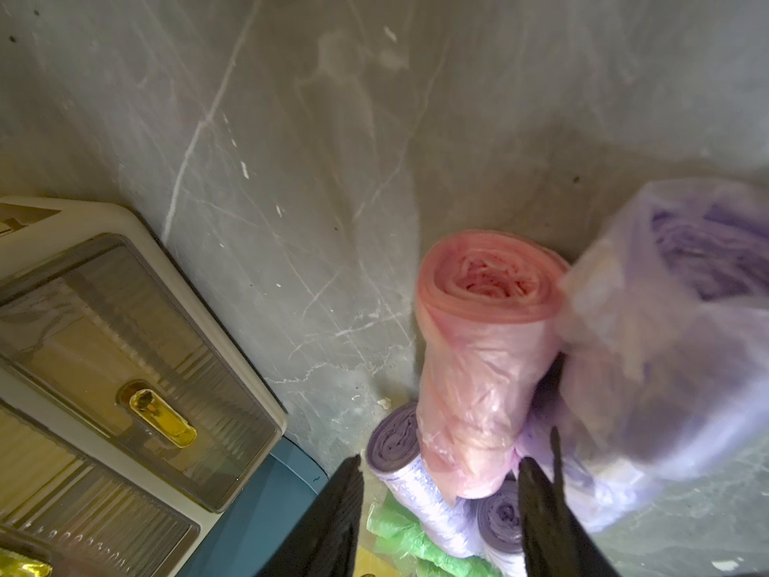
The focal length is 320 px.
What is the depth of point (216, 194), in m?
0.141
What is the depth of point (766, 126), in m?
0.058
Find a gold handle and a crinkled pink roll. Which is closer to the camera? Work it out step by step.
Gold handle: pixel (151, 407), depth ≈ 19.1 cm
Crinkled pink roll: pixel (510, 267), depth ≈ 7.7 cm
Depths: 7.7 < 19.1
Closer to the camera: crinkled pink roll
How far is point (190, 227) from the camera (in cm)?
16.7
